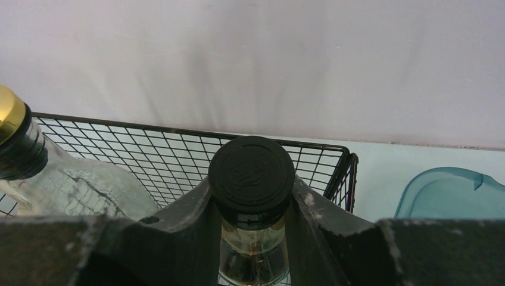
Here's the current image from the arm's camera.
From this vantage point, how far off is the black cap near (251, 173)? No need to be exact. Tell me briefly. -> Close to 4 inches.
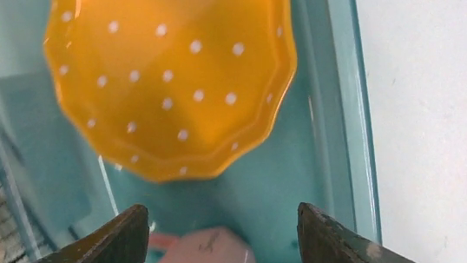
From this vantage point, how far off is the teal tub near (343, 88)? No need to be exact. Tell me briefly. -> Close to 11 inches.
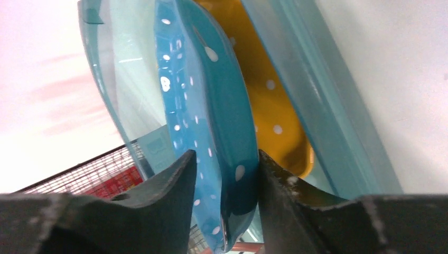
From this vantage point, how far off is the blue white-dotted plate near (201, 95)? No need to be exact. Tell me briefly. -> Close to 4 inches.
